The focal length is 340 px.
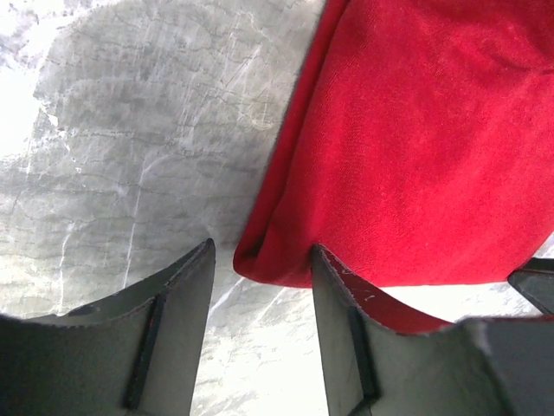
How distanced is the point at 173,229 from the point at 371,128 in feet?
0.299

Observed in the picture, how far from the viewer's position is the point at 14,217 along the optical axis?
112mm

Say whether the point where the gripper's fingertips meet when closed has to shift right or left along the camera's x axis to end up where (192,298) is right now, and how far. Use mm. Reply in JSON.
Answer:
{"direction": "left", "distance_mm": 21}

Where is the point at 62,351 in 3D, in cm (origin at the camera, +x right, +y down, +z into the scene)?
(-3.1, 2.0, 4.8)

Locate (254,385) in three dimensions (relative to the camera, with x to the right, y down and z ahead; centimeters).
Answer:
(-1.4, 11.6, 22.3)

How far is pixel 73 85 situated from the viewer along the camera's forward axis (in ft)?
0.333

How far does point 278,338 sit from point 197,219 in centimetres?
10.6

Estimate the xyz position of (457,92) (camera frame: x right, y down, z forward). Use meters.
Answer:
(0.081, -0.052, 0.149)

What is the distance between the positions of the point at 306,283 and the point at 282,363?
0.298 ft

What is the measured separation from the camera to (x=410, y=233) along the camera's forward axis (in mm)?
172

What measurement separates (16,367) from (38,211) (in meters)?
0.089

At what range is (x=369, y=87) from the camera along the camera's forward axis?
130 mm

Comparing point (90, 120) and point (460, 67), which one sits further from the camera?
point (460, 67)

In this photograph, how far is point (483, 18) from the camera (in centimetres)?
13.4

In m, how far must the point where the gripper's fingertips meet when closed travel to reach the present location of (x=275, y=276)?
0.013

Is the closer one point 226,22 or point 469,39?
point 226,22

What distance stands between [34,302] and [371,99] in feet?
0.500

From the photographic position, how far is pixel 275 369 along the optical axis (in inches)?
8.84

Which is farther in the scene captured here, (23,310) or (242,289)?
(242,289)

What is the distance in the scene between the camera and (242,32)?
0.379ft

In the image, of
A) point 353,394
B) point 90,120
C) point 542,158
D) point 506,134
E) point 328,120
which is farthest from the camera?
point 542,158

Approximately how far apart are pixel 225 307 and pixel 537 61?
19.0cm

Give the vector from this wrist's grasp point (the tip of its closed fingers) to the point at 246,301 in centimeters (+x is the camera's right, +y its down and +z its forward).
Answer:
(-1.0, 3.1, 3.1)

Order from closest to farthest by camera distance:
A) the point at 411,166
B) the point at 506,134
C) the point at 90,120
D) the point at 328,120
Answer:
1. the point at 90,120
2. the point at 328,120
3. the point at 411,166
4. the point at 506,134

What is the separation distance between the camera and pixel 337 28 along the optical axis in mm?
123

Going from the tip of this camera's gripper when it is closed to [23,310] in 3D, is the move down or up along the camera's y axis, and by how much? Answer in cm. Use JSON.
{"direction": "down", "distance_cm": 2.1}

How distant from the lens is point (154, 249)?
0.141 m
